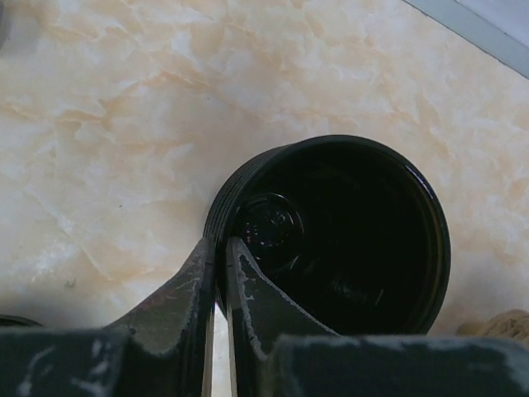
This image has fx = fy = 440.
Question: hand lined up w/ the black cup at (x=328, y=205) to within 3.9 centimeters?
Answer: no

